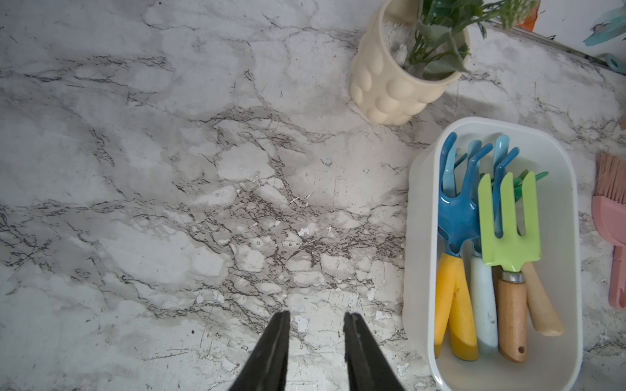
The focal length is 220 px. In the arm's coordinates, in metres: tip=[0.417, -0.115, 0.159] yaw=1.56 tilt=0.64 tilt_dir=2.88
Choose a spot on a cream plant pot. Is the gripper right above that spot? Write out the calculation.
Cream plant pot: at (390, 95)
Spot straight below the gripper: (291, 270)
Gap right in the image: about 0.087 m
Gap up in the image: about 0.158 m
Image right, in the arm's axes = (cos(yaw), sin(yaw)) = (cos(1.56), sin(1.56)) = (0.011, 1.000)
Image up, in the arm's axes = (-sin(yaw), cos(yaw)) = (-1.000, 0.011)
Move = gap right * image right + gap up * image up = 0.087 * (0.011, 1.000) + 0.158 * (-1.000, 0.011) = (-0.157, 0.089) m
New position = tip + move = (0.417, -0.115) + (-0.157, 0.089) = (0.260, -0.026) m
Distance to move = sqrt((-0.157)^2 + 0.089^2) = 0.180 m
Lined up (within 0.02 m)? 0.180 >= 0.02, so no
